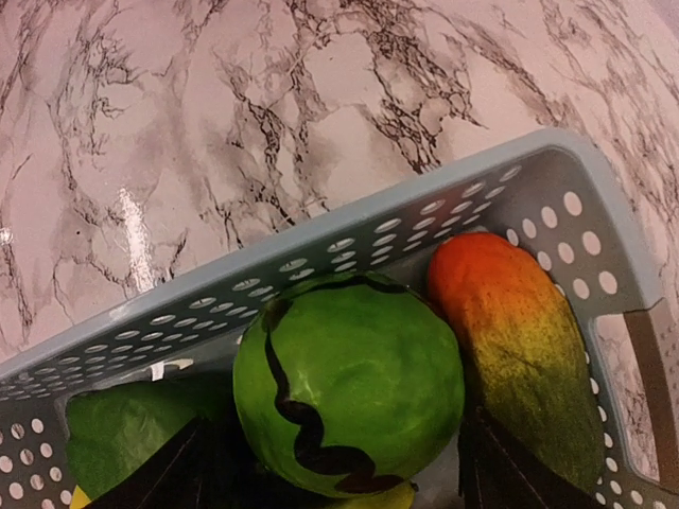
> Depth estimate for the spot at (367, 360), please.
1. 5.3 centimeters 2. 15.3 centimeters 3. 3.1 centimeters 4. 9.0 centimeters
4.
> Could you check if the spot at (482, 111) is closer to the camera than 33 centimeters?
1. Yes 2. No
1.
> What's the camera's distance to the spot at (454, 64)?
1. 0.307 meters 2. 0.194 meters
2.
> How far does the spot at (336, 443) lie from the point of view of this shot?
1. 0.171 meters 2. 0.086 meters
2.
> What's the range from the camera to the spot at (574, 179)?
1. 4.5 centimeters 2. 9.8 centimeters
2.
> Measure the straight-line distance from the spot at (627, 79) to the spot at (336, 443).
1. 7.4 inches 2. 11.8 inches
2.
